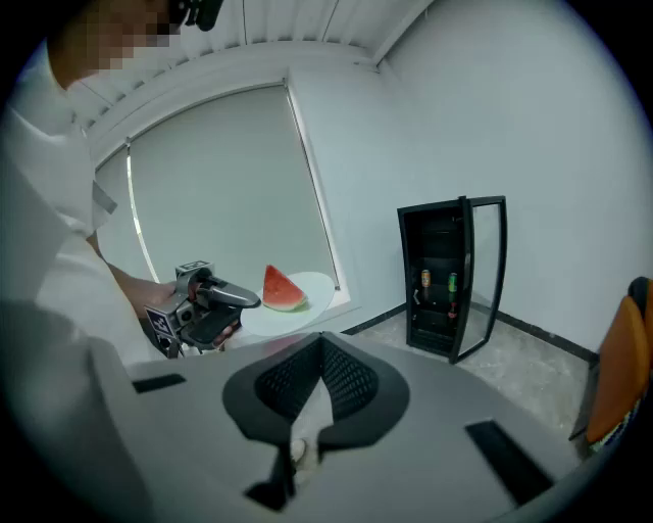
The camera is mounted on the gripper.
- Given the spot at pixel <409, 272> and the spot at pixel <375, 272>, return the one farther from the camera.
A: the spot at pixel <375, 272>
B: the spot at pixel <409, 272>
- A: the spot at pixel <375, 272>
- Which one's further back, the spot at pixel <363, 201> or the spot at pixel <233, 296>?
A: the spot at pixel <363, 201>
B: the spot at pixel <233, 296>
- A: the spot at pixel <363, 201>
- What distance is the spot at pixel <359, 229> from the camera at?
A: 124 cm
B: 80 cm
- A: 124 cm
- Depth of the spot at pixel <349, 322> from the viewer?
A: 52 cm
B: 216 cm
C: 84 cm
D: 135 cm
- D: 135 cm
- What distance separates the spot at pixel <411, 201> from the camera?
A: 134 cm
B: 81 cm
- A: 134 cm
